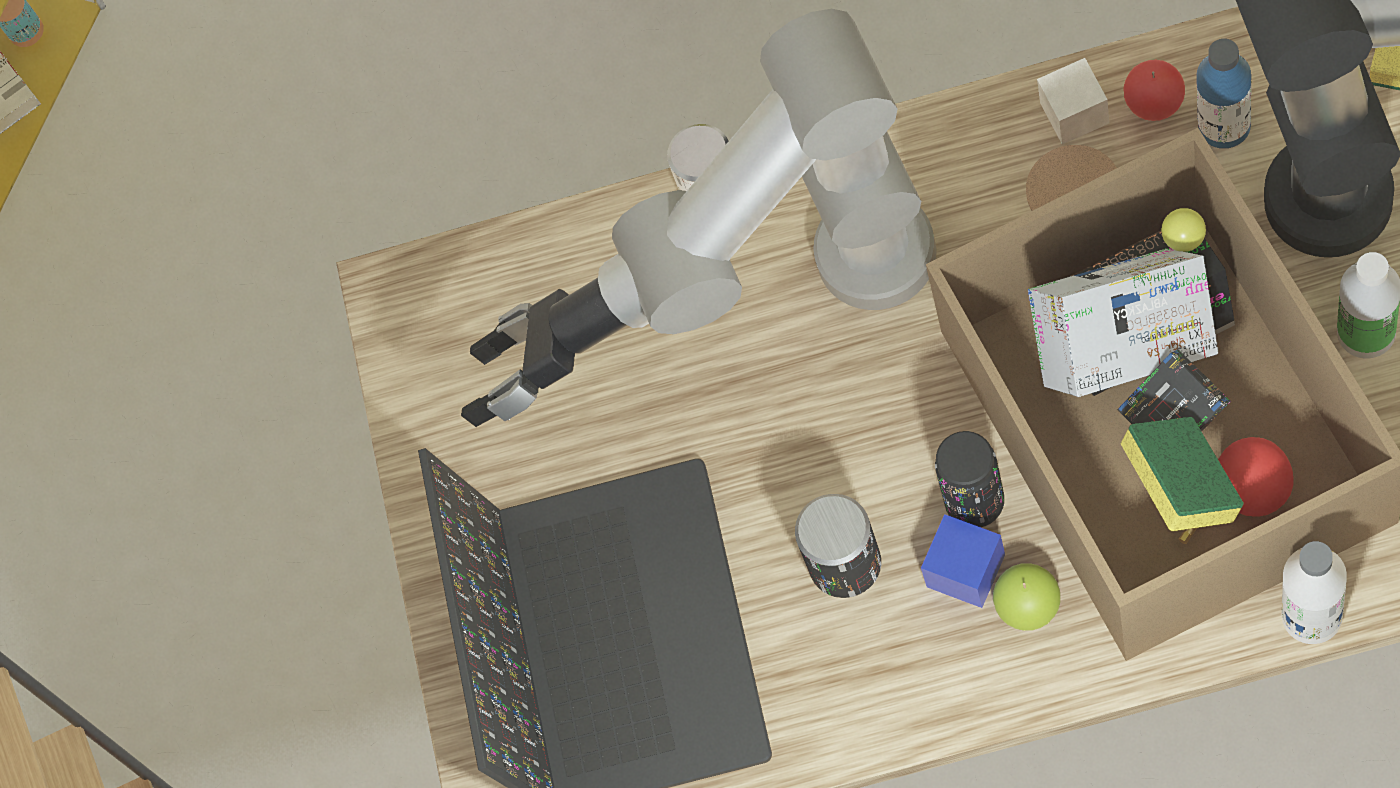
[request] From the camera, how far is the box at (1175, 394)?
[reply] 2.93 meters
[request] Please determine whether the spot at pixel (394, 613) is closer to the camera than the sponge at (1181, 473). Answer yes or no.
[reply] no
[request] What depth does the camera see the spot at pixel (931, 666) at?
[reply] 3.01 meters
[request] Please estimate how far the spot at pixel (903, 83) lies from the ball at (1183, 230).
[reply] 1.35 meters
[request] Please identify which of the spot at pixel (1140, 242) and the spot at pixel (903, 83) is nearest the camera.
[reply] the spot at pixel (1140, 242)
